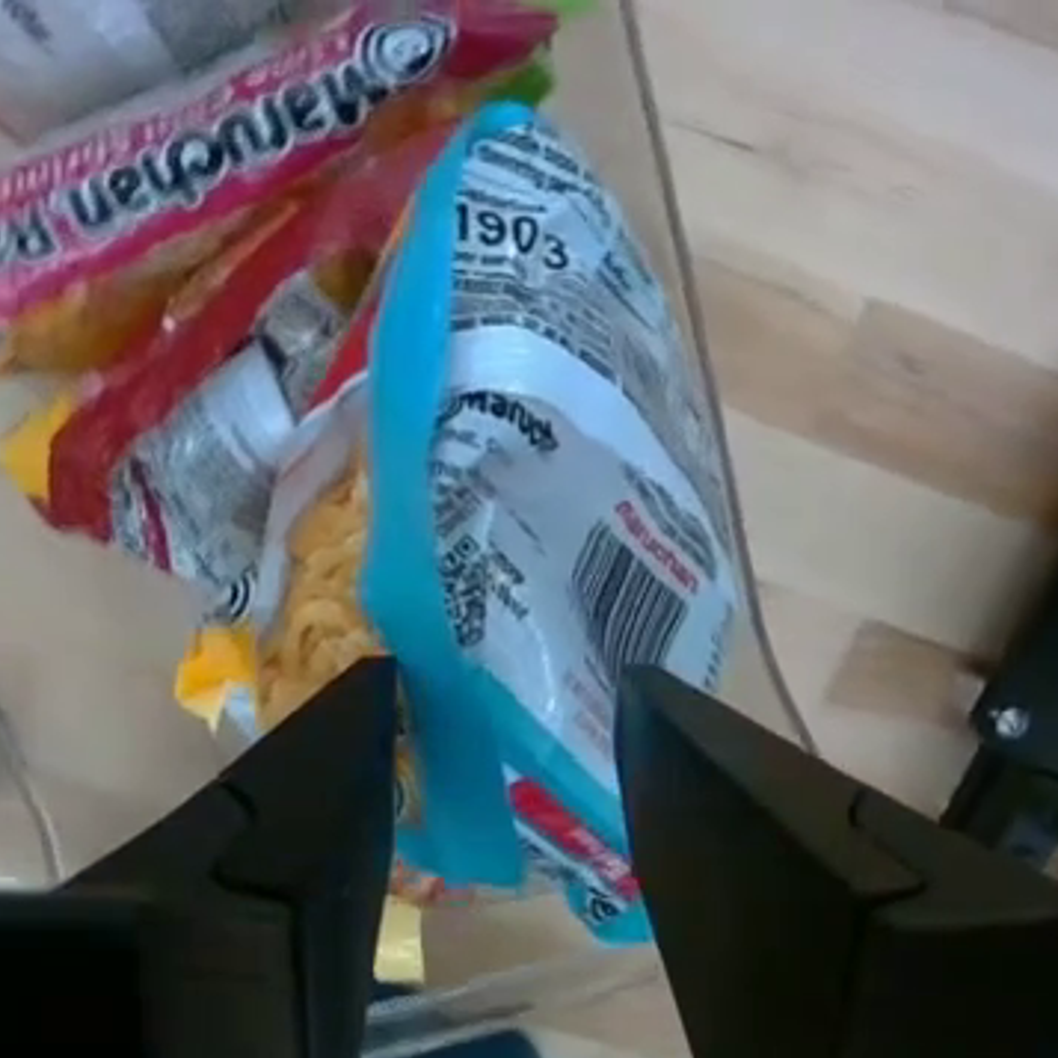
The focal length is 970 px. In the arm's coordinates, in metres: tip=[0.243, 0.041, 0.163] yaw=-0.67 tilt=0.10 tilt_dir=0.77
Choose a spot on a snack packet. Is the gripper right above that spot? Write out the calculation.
Snack packet: at (496, 537)
Where the gripper would land: (448, 444)
Offset right in the image ≈ 0.000 m
Offset up in the image ≈ 0.014 m, ignoring height (the point only appears below the landing spot because of the viewpoint)
Image right, in the arm's axes = (cos(yaw), sin(yaw)) = (cos(-0.67), sin(-0.67)) = (0.784, -0.621)
Image up, in the arm's axes = (-sin(yaw), cos(yaw)) = (0.621, 0.784)
Move = offset right × image right + offset up × image up = 0.000 × (0.784, -0.621) + 0.014 × (0.621, 0.784) = (0.009, 0.011) m
Goal = tip + move = (0.243, 0.041) + (0.009, 0.011) = (0.252, 0.052) m
Distance to move = √(0.009² + 0.011²) = 0.014 m
Lined up (within 0.02 m)? 0.014 < 0.02, so yes
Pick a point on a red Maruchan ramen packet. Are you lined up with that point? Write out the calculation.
Red Maruchan ramen packet: at (28, 271)
Where the gripper would land: (448, 444)
Offset right in the image ≈ -0.074 m
Offset up in the image ≈ 0.047 m
Image right, in the arm's axes = (cos(yaw), sin(yaw)) = (cos(-0.67), sin(-0.67)) = (0.784, -0.621)
Image up, in the arm's axes = (-sin(yaw), cos(yaw)) = (0.621, 0.784)
Move = offset right × image right + offset up × image up = -0.074 × (0.784, -0.621) + 0.047 × (0.621, 0.784) = (-0.029, 0.083) m
Goal = tip + move = (0.243, 0.041) + (-0.029, 0.083) = (0.214, 0.124) m
Distance to move = √((-0.029)² + 0.083²) = 0.088 m
Lined up (within 0.02 m)? 0.088 ≥ 0.02, so no
